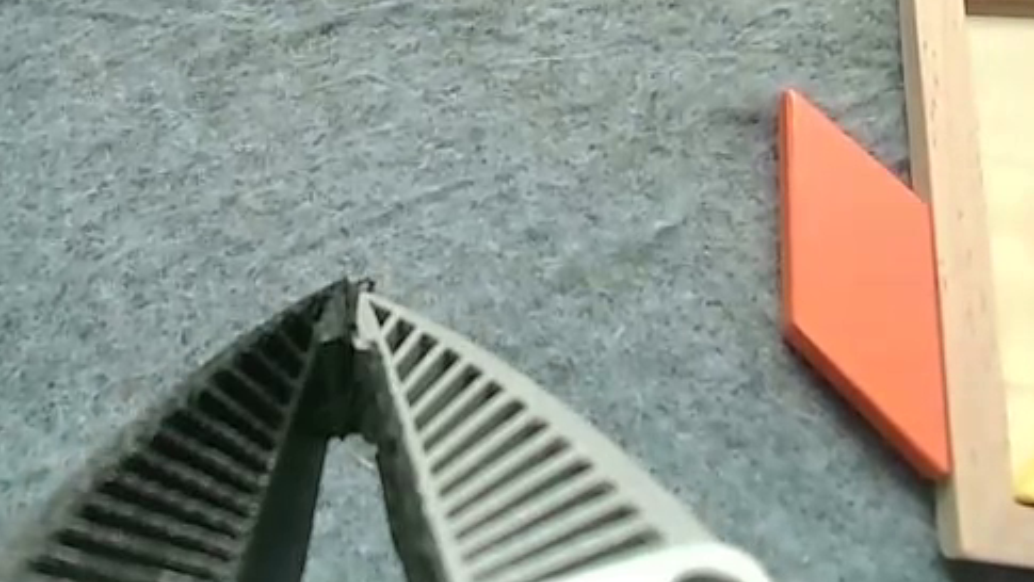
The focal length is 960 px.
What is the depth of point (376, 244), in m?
0.195
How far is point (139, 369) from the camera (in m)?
0.189
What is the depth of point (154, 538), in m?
0.084
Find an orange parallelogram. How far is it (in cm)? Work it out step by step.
Pixel: (858, 276)
Edges: (781, 291), (934, 278)
Span in pixels = sqrt((934 - 781)^2 + (291 - 278)^2) = 154 px
True span ≈ 2.6 cm
Distance = focal length * true span / span in pixels = 960 * 2.6 / 154 = 16.2 cm
